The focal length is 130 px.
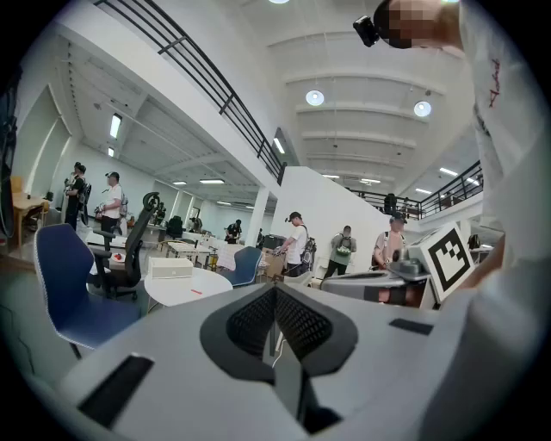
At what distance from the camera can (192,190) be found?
5.140 metres

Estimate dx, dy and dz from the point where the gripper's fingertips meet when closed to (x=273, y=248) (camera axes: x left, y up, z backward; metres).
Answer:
(0.046, -0.740, -3.364)

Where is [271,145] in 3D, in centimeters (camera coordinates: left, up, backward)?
(10.4, 250.3, -402.0)

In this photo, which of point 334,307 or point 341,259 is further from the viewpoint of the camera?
point 341,259

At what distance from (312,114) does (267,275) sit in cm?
641.9

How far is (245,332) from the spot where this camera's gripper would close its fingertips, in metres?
0.054

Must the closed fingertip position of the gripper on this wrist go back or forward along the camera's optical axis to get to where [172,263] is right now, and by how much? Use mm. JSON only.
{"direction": "forward", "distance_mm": 531}

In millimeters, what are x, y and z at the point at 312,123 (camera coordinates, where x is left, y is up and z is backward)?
(-1737, 4463, -5116)

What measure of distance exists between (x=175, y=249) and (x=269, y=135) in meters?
4.102

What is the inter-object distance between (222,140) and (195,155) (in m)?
1.596

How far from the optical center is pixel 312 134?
5610 mm

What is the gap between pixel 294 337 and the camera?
0.071 meters

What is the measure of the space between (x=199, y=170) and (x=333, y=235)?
4898mm

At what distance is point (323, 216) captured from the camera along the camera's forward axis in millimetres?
3886

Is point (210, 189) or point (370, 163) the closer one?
point (210, 189)

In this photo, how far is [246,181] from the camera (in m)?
4.335

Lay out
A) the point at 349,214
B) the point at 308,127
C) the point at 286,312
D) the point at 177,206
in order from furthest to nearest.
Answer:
the point at 308,127
the point at 177,206
the point at 349,214
the point at 286,312

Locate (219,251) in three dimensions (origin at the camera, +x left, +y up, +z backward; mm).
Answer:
(1017, -607, -2271)

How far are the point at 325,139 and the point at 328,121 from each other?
1.005 metres

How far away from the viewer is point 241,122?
251.8 centimetres

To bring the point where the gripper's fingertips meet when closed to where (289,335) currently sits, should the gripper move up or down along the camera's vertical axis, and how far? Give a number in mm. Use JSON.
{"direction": "down", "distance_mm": 31}

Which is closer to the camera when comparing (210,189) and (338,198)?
(338,198)

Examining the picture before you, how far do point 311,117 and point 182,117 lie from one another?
17.858 feet

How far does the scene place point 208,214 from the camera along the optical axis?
615.1 centimetres

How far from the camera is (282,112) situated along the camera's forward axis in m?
3.922

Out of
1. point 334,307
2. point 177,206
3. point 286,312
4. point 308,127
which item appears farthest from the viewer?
point 308,127

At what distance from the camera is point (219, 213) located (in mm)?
6247
